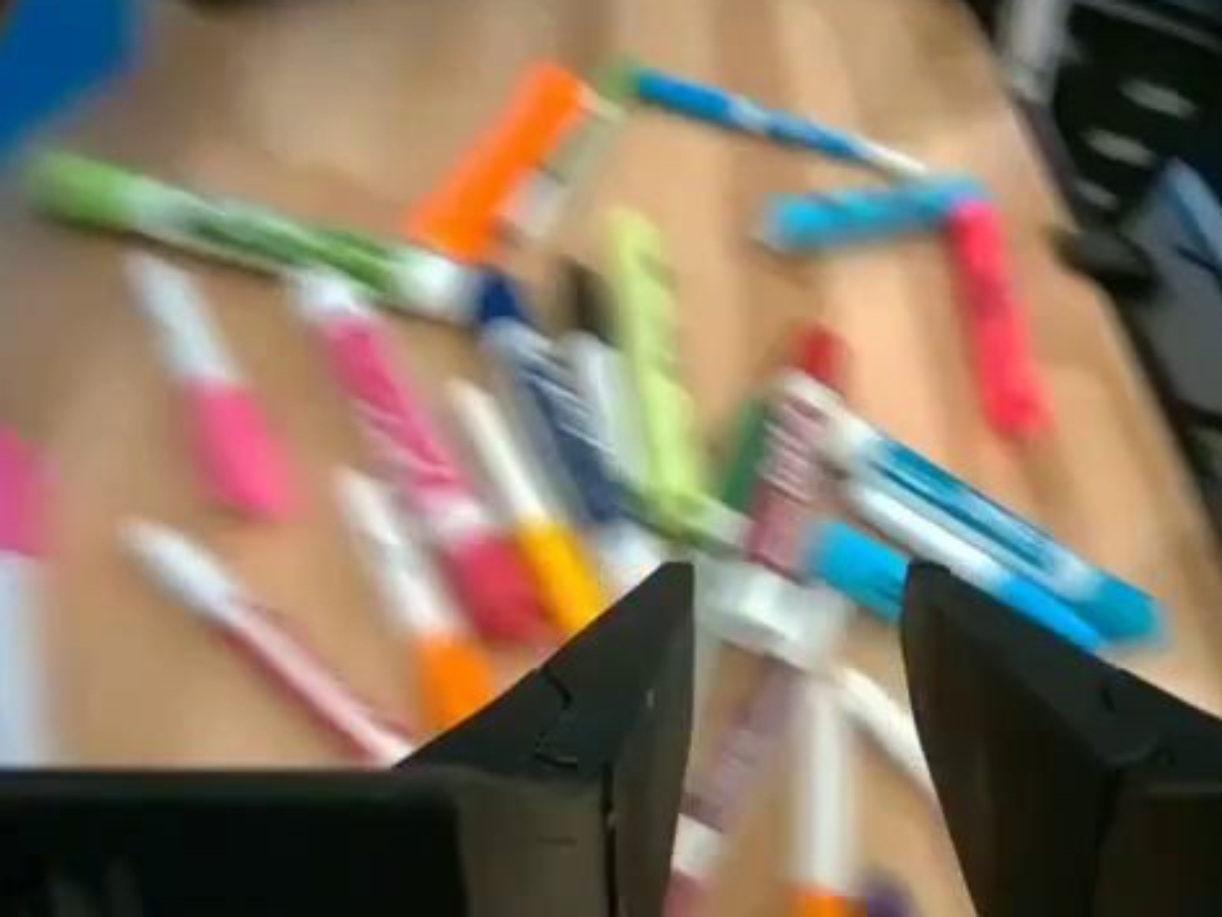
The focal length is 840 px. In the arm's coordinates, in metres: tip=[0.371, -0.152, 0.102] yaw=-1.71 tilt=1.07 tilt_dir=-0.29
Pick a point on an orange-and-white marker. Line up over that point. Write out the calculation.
Orange-and-white marker: at (454, 669)
Spot straight below the gripper: (641, 843)
Gap right in the image ≈ -0.049 m
Gap up in the image ≈ 0.032 m
Image right, in the arm's axes = (cos(yaw), sin(yaw)) = (cos(-1.71), sin(-1.71)) = (-0.139, -0.990)
Image up, in the arm's axes = (-sin(yaw), cos(yaw)) = (0.990, -0.139)
Move = gap right × image right + gap up × image up = -0.049 × (-0.139, -0.990) + 0.032 × (0.990, -0.139) = (0.038, 0.044) m
Goal = tip + move = (0.371, -0.152) + (0.038, 0.044) = (0.409, -0.108) m
Length of the move = √(0.038² + 0.044²) = 0.058 m
Lined up already (within 0.02 m)? 0.058 ≥ 0.02, so no
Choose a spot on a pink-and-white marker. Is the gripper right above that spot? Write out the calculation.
Pink-and-white marker: at (236, 449)
Spot straight below the gripper: (641, 843)
Gap right in the image ≈ -0.113 m
Gap up in the image ≈ 0.080 m
Image right, in the arm's axes = (cos(yaw), sin(yaw)) = (cos(-1.71), sin(-1.71)) = (-0.139, -0.990)
Image up, in the arm's axes = (-sin(yaw), cos(yaw)) = (0.990, -0.139)
Move = gap right × image right + gap up × image up = -0.113 × (-0.139, -0.990) + 0.080 × (0.990, -0.139) = (0.095, 0.101) m
Goal = tip + move = (0.371, -0.152) + (0.095, 0.101) = (0.466, -0.051) m
Length of the move = √(0.095² + 0.101²) = 0.139 m
Lined up (within 0.02 m)? 0.139 ≥ 0.02, so no
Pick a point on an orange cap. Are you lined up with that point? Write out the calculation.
Orange cap: at (454, 218)
Spot straight below the gripper: (641, 843)
Gap right in the image ≈ -0.079 m
Gap up in the image ≈ 0.175 m
Image right, in the arm's axes = (cos(yaw), sin(yaw)) = (cos(-1.71), sin(-1.71)) = (-0.139, -0.990)
Image up, in the arm's axes = (-sin(yaw), cos(yaw)) = (0.990, -0.139)
Move = gap right × image right + gap up × image up = -0.079 × (-0.139, -0.990) + 0.175 × (0.990, -0.139) = (0.184, 0.054) m
Goal = tip + move = (0.371, -0.152) + (0.184, 0.054) = (0.555, -0.098) m
Length of the move = √(0.184² + 0.054²) = 0.192 m
Lined up (within 0.02 m)? 0.192 ≥ 0.02, so no
